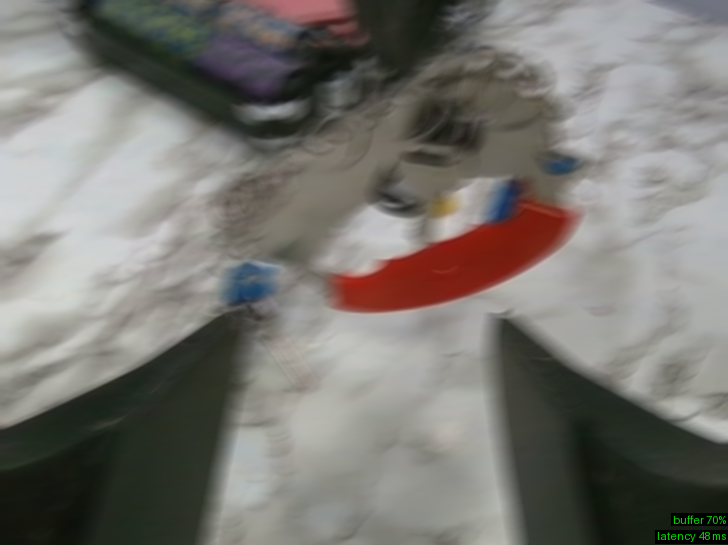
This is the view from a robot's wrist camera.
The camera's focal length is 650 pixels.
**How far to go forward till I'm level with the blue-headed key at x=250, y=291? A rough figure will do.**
Approximately 10 centimeters

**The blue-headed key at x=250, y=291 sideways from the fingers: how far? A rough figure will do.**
Left by 6 centimeters

